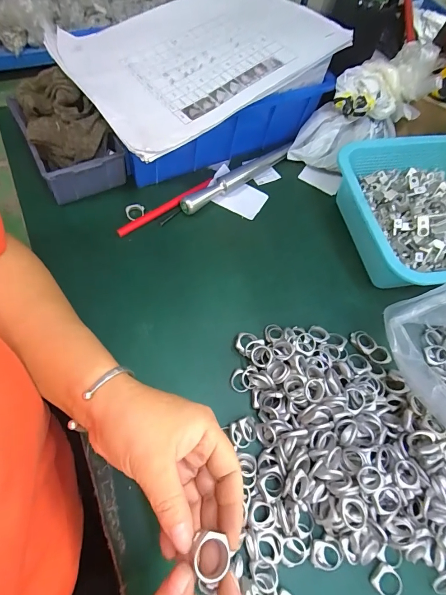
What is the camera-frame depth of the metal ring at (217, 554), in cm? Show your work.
Edges: (210, 530), (210, 586)
Real span across the line of sight ≈ 3.3 cm
Span in the image = 586 - 530 = 56 px
Focal length ≈ 330 px
Depth = focal length × real span / span in the image = 330 × 3.3 / 56 = 19.4 cm
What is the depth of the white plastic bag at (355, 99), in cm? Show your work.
Edges: (286, 157), (440, 60)
Real span across the line of sight ≈ 23.9 cm
Span in the image = √((440 - 286)² + (157 - 60)²) = 182 px
Depth = focal length × real span / span in the image = 330 × 23.9 / 182 = 43.3 cm
